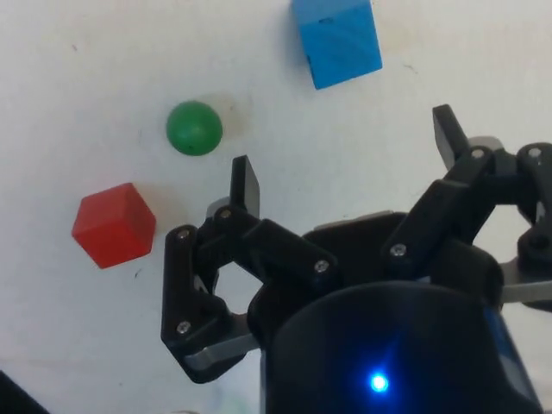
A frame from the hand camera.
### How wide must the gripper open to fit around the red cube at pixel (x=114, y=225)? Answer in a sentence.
To fit around the red cube at pixel (x=114, y=225), the fingers should spread 2.9 inches.

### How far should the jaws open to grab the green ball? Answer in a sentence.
The green ball has a width of 1.7 inches.

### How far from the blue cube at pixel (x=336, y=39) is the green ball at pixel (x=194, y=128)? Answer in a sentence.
A straight line from the green ball to the blue cube at pixel (x=336, y=39) would be 5.0 inches long.

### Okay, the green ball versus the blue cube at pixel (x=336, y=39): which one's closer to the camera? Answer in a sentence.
Between the green ball and the blue cube at pixel (x=336, y=39), the one closer to the camera is the blue cube.

